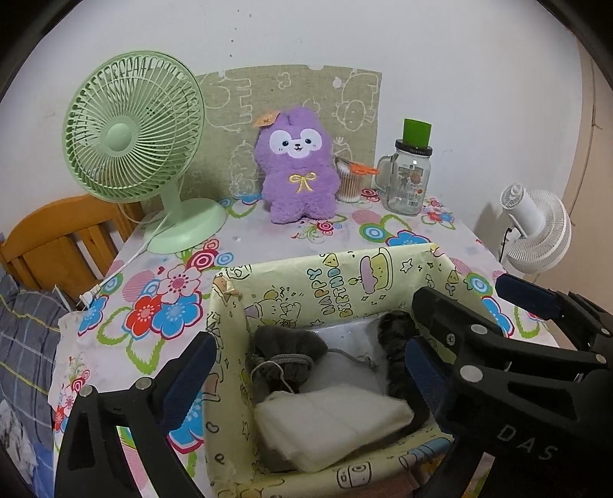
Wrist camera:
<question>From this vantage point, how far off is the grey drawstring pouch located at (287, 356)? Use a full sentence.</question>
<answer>The camera sees the grey drawstring pouch located at (287, 356) at a depth of 17.0 centimeters.</answer>
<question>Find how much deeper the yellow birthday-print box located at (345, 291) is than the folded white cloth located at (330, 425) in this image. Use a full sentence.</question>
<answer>The difference in camera distance, the yellow birthday-print box located at (345, 291) minus the folded white cloth located at (330, 425), is 8.2 centimeters.</answer>
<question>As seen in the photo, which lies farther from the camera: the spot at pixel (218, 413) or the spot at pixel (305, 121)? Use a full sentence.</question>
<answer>Given the spot at pixel (218, 413) and the spot at pixel (305, 121), the farther one from the lens is the spot at pixel (305, 121).</answer>
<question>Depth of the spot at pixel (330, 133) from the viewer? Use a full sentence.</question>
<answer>The spot at pixel (330, 133) appears at a camera distance of 43.3 centimeters.</answer>
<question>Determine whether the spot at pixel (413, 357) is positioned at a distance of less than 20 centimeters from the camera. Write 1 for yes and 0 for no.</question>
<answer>1</answer>
